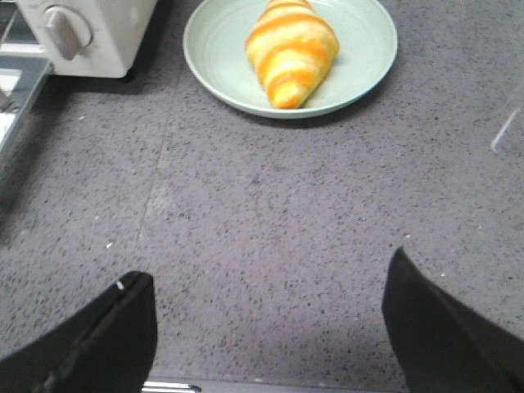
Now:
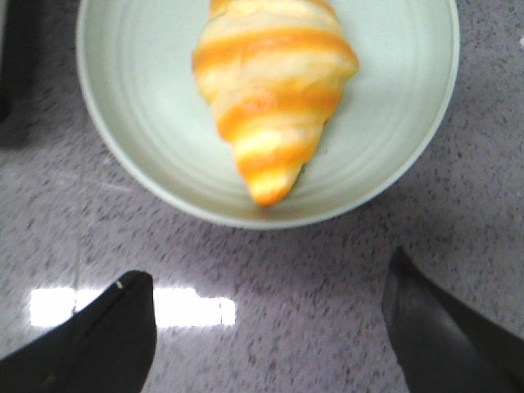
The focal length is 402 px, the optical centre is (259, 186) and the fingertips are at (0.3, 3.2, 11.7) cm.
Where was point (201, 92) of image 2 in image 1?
[249, 57]
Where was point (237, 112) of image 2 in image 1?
[269, 54]
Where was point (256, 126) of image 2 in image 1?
[280, 60]
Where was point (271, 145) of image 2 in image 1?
[288, 68]
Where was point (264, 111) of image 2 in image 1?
[285, 51]
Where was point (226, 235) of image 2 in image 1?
[257, 139]
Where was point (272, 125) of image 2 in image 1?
[289, 59]
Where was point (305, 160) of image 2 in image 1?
[309, 88]
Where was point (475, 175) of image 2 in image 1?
[420, 113]
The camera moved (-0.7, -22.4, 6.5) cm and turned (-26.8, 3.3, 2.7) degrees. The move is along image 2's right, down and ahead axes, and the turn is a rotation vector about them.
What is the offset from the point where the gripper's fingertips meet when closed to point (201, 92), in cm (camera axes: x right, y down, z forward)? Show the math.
Match in image 1: (249, 57)
Lens distortion: small
Corrected for the turn = (249, 57) rotated by (26.8, -3.3, -2.7) degrees = (204, -210)
Shift in y = -210 − 92 = -302 px
Pixels from centre = -210 − 186 = -396 px
Depth = (focal length × move down − pixels from centre × move ahead) ÷ shift = (402 × (-22.4) − (-396) × 6.5) ÷ (-302) = (-9004.8 − (-2574)) ÷ (-302) = -6430.8 ÷ (-302) = 21.3 cm
Right of the camera = (x − centre x) × depth ÷ focal length = (201 − 259) × 21.3 ÷ 402 = -3.1 cm
Down from the camera = (y − centre y) × depth ÷ focal length = (92 − 186) × 21.3 ÷ 402 = -5.0 cm
From the fingertips = (right, down, depth) − fingertips = (-3.1, -5.0, 21.3) − (0.3, 3.2, 11.7) = (-3.4, -8.2, 9.6) cm
Between the fingers? no
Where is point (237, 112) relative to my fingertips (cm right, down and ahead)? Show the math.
Match in image 1: (269, 54)
Lens distortion: small
Corrected for the turn = (269, 54) rotated by (26.8, -3.3, -2.7) degrees = (231, -216)
Shift in y = -216 − 112 = -328 px
Pixels from centre = -216 − 186 = -402 px
Depth = (focal length × move down − pixels from centre × move ahead) ÷ shift = (402 × (-22.4) − (-402) × 6.5) ÷ (-328) = (-9004.8 − (-2613)) ÷ (-328) = -6391.8 ÷ (-328) = 19.5 cm
Right of the camera = (x − centre x) × depth ÷ focal length = (237 − 259) × 19.5 ÷ 402 = -1.1 cm
Down from the camera = (y − centre y) × depth ÷ focal length = (112 − 186) × 19.5 ÷ 402 = -3.6 cm
From the fingertips = (right, down, depth) − fingertips = (-1.1, -3.6, 19.5) − (0.3, 3.2, 11.7) = (-1.4, -6.8, 7.8) cm
Between the fingers? no
